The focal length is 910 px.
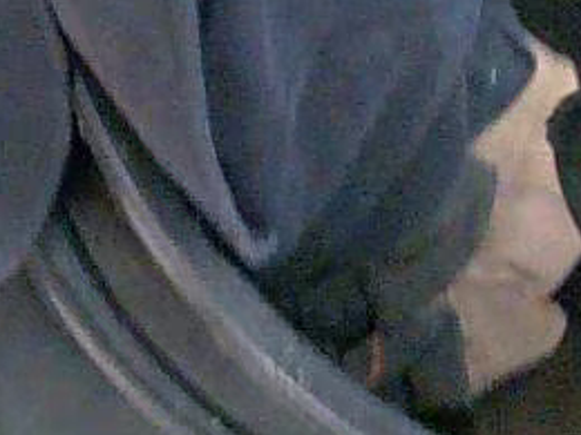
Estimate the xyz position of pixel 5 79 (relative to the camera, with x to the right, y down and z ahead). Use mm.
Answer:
(-55, -26, 167)

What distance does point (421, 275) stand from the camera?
0.335 m

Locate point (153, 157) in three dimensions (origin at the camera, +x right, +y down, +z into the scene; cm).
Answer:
(-2.6, -1.1, 17.0)

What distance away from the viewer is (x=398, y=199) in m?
0.291

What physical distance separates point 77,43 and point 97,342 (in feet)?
0.217

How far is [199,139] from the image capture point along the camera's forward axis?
16.5cm

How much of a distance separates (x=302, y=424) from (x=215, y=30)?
0.080 meters

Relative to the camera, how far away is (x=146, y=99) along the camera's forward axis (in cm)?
16.2

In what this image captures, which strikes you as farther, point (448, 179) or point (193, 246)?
point (448, 179)

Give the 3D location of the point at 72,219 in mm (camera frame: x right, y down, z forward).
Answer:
(-46, 1, 189)

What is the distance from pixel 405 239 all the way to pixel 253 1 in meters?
0.168

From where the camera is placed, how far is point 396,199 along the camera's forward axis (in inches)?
11.39

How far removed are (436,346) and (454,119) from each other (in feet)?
0.374

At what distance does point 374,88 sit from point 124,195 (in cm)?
7.6

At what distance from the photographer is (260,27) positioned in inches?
6.55

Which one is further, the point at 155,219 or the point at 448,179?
the point at 448,179

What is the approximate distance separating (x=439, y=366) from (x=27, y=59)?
0.235 m

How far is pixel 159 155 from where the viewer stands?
0.168 metres

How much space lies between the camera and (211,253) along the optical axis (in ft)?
0.574

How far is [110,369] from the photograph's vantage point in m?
0.192
